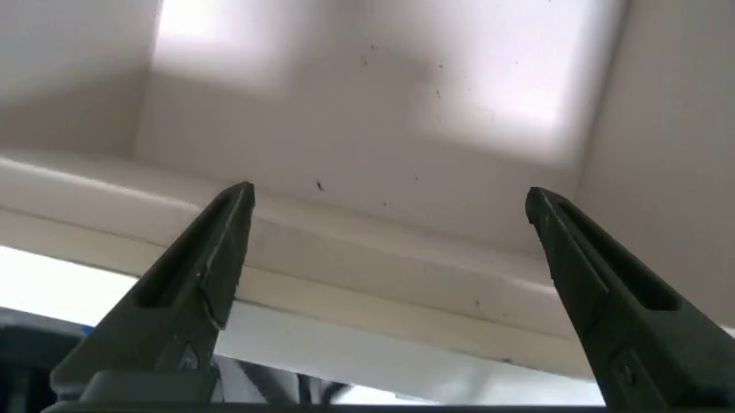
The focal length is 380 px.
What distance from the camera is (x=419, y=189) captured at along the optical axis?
280mm

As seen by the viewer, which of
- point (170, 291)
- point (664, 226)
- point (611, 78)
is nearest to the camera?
point (170, 291)

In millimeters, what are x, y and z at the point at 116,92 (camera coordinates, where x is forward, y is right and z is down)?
(241, -160, -73)

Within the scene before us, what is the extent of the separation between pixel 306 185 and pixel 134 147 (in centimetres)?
12.4

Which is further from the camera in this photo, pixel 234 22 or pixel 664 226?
pixel 234 22

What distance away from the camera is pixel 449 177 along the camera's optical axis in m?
0.28

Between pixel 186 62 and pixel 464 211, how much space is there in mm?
228

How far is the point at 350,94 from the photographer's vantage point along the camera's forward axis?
275 mm

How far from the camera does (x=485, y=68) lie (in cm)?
28.0

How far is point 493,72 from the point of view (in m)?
0.28

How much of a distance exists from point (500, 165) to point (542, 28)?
10.9cm

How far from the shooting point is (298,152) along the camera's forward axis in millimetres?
275

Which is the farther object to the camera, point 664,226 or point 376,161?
point 376,161

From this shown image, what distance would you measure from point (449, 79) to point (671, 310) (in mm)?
232

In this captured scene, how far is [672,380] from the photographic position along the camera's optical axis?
6.6 cm

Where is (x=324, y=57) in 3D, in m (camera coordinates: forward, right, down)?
(0.273, -0.029, -0.107)

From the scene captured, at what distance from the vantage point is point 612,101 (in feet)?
0.85

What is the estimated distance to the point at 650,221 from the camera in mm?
203

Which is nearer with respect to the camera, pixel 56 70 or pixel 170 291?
pixel 170 291

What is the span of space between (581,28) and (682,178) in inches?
5.98

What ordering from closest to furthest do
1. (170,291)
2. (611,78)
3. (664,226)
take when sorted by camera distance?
(170,291) < (664,226) < (611,78)

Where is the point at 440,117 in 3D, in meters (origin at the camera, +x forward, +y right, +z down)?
(0.280, 0.056, -0.065)

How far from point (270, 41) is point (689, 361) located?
0.28 meters
